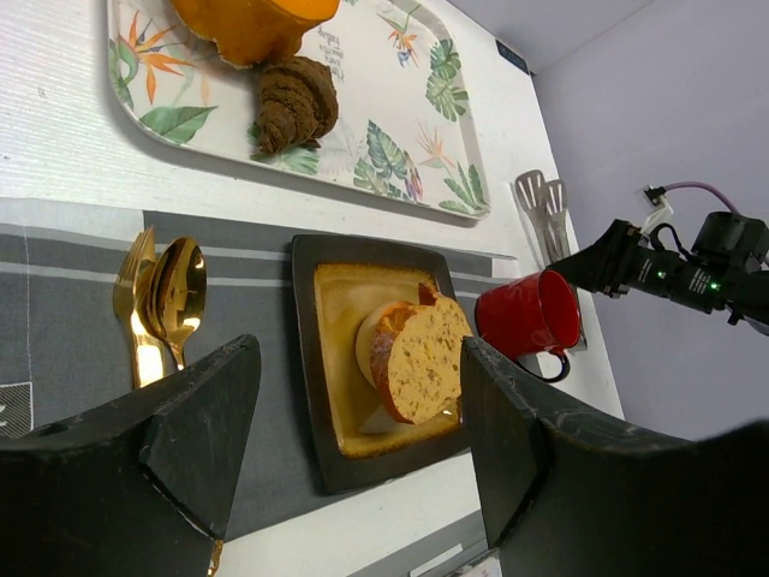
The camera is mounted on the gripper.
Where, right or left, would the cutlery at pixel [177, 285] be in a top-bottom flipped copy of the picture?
left
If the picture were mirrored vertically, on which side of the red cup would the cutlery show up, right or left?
left
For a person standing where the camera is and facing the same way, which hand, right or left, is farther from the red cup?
left
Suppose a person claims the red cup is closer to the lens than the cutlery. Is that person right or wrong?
wrong
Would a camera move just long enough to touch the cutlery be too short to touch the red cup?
yes
